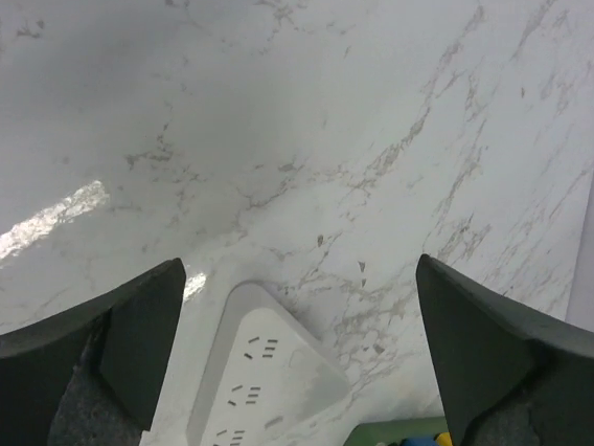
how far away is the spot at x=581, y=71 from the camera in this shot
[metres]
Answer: Its depth is about 0.428 m.
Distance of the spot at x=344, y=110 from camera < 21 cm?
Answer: Nope
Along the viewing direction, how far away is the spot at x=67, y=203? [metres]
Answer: Estimated at 0.209 m.
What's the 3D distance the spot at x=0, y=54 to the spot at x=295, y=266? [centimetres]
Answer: Close to 21.8 cm.
